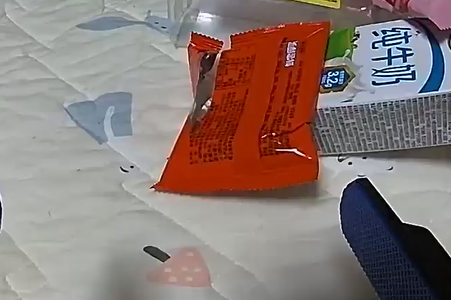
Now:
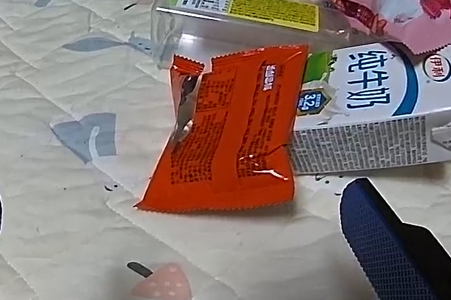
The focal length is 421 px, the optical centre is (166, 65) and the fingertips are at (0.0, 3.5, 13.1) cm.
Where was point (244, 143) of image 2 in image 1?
[266, 121]
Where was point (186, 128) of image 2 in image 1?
[204, 107]
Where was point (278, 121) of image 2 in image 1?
[301, 98]
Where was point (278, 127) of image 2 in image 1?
[301, 105]
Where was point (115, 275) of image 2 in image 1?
[130, 260]
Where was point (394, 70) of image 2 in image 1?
[419, 47]
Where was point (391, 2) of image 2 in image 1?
out of view
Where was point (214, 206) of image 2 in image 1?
[235, 187]
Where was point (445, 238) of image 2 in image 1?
out of view
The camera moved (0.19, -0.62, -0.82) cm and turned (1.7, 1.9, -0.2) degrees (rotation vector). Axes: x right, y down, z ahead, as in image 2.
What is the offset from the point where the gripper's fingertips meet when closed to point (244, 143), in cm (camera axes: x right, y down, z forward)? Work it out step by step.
Match in image 1: (266, 121)
Lens distortion: small
With the camera's turn undone = (266, 121) rotated by (-1.7, -1.9, 0.2) degrees = (252, 134)
Parallax in y = 134 − 143 = -9 px, too small to triangulate
Depth ≈ 20.3 cm
Right of the camera ≈ 3.9 cm
Down from the camera ≈ 3.9 cm
From the fingertips = (right, down, depth) − fingertips = (3.9, 3.9, 20.3) − (0.0, 3.5, 13.1) = (3.9, 0.4, 7.2) cm
Between the fingers? no
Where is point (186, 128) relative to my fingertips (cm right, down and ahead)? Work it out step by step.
Match in image 1: (204, 107)
Lens distortion: small
With the camera's turn undone = (204, 107) rotated by (-1.7, -1.9, 0.2) degrees = (190, 120)
Parallax in y = 120 − 128 = -8 px, too small to triangulate
Depth ≈ 23.7 cm
Right of the camera = (x − centre x) × depth ÷ focal length = (186 − 166) × 23.7 ÷ 421 = 1.1 cm
Down from the camera = (y − centre y) × depth ÷ focal length = (128 − 65) × 23.7 ÷ 421 = 3.5 cm
From the fingertips = (right, down, depth) − fingertips = (1.1, 3.5, 23.7) − (0.0, 3.5, 13.1) = (1.1, 0.0, 10.6) cm
Between the fingers? no
